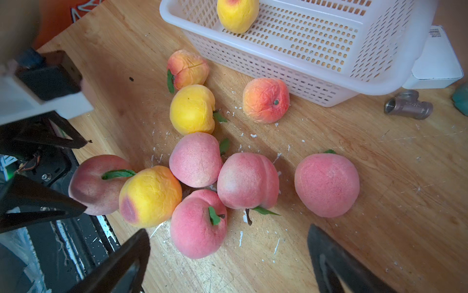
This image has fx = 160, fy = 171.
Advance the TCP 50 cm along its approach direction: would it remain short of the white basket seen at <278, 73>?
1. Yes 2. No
2
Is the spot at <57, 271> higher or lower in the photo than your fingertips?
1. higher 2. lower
2
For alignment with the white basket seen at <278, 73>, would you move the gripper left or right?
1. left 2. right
2
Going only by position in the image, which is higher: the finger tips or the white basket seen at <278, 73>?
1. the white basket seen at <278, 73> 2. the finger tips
1
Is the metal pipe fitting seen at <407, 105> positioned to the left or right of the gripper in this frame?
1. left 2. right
2
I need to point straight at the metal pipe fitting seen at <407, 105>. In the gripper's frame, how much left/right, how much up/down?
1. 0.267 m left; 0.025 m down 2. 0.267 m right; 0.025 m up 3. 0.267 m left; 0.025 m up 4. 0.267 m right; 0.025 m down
2
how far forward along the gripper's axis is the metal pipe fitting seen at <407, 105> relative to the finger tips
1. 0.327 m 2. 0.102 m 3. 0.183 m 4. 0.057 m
3
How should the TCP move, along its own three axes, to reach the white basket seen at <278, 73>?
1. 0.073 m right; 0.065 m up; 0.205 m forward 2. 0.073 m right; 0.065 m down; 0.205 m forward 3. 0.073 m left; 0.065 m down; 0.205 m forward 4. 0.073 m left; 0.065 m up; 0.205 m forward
1
